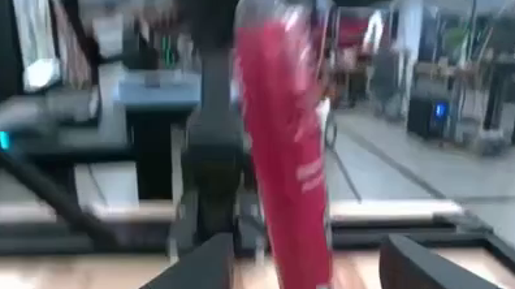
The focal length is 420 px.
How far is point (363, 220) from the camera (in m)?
0.606
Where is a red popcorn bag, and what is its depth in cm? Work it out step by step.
Location: (273, 54)
Endpoints: (259, 187), (324, 178)
Size in the image = sqrt((324 - 259)^2 + (187 - 178)^2) = 66 px
Real size ≈ 2.3 cm
Depth = focal length * real size / size in the image = 420 * 2.3 / 66 = 14.6 cm
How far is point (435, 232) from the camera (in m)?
0.584
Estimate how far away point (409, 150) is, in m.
4.287
